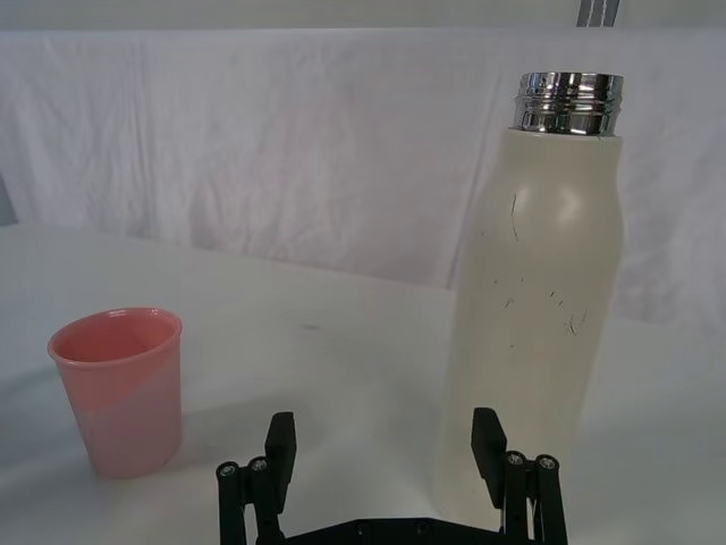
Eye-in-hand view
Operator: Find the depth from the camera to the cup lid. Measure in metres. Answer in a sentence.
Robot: In camera coordinates, the cup lid has a depth of 0.166 meters.
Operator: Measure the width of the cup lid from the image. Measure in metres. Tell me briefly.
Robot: The true width of the cup lid is 0.022 meters.
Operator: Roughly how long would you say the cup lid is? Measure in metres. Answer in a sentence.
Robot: The span of the cup lid along its longest direction is 0.038 meters.
